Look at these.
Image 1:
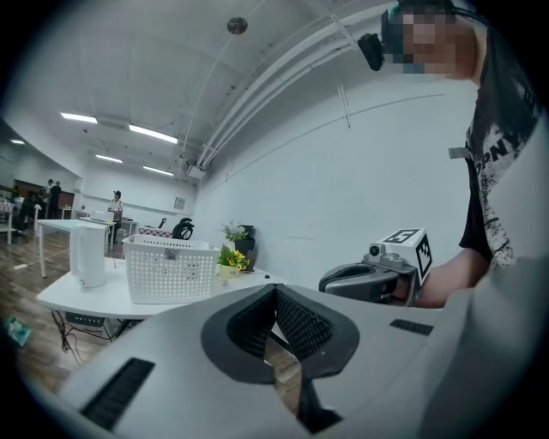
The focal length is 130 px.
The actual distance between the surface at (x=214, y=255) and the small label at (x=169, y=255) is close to 16 cm.
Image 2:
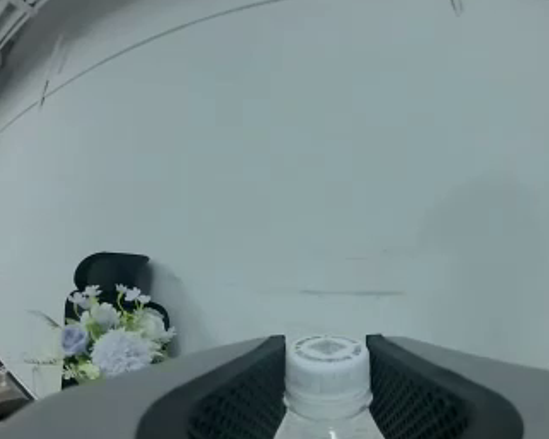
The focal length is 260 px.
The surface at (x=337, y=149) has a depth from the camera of 72 cm.
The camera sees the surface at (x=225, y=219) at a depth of 84 cm.
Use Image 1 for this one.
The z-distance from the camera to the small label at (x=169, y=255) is 35 cm.
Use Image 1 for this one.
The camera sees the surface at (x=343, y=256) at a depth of 80 cm.
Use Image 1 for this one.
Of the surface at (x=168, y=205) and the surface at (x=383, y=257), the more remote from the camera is the surface at (x=168, y=205).
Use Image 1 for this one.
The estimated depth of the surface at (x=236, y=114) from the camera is 185 cm.
